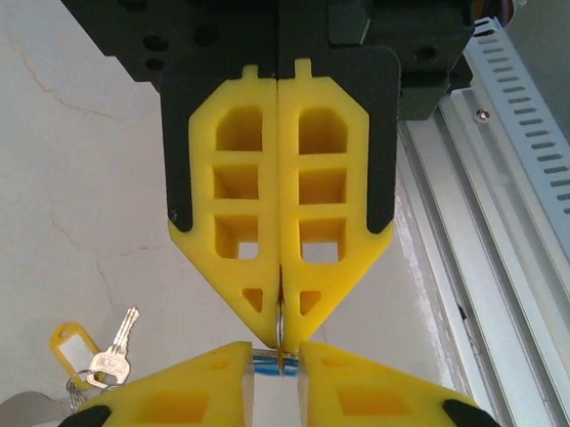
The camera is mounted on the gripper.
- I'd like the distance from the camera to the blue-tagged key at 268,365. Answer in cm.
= 9.8
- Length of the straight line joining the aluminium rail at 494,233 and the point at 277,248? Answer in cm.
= 23.9
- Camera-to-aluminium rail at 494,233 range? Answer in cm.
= 28.1
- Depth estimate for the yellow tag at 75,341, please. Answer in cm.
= 25.9
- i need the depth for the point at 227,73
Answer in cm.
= 9.0
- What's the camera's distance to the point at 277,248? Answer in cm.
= 9.1
